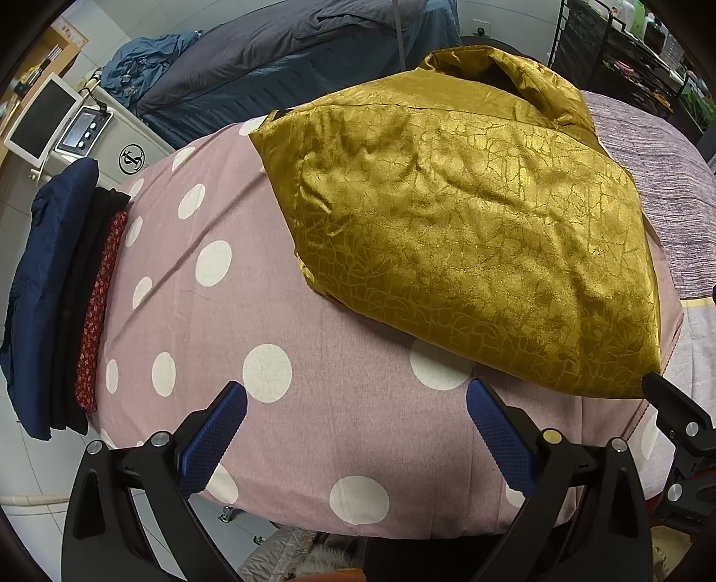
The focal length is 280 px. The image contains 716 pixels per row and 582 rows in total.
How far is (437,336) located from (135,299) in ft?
1.781

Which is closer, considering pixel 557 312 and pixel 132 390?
pixel 557 312

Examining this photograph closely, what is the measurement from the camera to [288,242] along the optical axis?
34.9 cm

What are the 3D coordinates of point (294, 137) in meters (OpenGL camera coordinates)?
(-0.061, 0.163, -0.231)

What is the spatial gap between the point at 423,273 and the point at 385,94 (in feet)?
0.632

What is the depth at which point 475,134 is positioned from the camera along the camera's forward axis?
0.167m

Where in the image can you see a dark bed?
[291, 58]

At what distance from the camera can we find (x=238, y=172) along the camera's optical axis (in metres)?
0.397

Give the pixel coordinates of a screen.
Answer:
(77,129)

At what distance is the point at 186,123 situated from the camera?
961 millimetres

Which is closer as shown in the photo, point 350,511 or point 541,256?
point 541,256

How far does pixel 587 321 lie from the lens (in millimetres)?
141

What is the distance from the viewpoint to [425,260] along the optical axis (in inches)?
7.74

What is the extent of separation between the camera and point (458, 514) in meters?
0.231

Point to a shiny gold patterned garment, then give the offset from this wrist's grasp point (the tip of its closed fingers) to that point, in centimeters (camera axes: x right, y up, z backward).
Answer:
[470, 224], offset (8.1, 9.0, -4.9)

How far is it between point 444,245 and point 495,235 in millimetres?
39

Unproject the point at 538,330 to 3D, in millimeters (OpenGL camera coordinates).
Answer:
(128, -20, -162)

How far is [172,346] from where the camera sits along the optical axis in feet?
1.187

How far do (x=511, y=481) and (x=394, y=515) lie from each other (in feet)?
0.868

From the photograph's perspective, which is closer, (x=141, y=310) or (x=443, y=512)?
(x=443, y=512)
